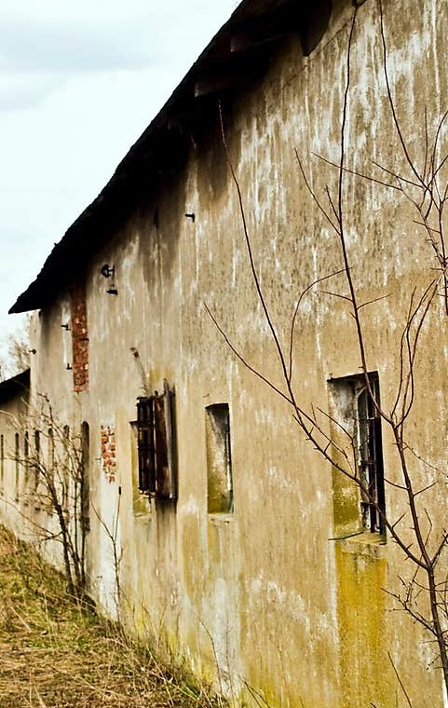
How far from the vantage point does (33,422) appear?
16.6 m

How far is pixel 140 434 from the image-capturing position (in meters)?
9.04

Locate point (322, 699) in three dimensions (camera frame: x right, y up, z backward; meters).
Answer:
(0.52, -1.84, -5.41)

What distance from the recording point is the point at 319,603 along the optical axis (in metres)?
5.47

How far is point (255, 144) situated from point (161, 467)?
10.2 feet

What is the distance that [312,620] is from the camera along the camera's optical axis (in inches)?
219

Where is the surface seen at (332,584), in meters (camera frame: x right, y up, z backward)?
(0.56, -1.20, -5.29)

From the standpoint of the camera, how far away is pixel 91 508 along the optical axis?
12181mm

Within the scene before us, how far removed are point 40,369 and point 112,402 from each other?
5759mm

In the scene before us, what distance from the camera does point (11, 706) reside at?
287 inches

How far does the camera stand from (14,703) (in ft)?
24.2

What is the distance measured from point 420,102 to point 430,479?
1.63 meters

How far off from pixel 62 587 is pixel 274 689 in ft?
23.1

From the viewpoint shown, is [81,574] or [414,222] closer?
[414,222]

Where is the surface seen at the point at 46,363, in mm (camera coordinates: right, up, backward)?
(-2785, -154, -15805)

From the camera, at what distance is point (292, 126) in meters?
5.88

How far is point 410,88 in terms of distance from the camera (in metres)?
4.55

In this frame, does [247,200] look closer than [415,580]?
No

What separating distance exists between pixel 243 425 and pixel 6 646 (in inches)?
161

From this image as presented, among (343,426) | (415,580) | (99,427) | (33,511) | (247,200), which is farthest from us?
(33,511)

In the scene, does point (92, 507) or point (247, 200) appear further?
point (92, 507)

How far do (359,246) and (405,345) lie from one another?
73 centimetres

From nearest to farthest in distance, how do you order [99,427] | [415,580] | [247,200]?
[415,580]
[247,200]
[99,427]
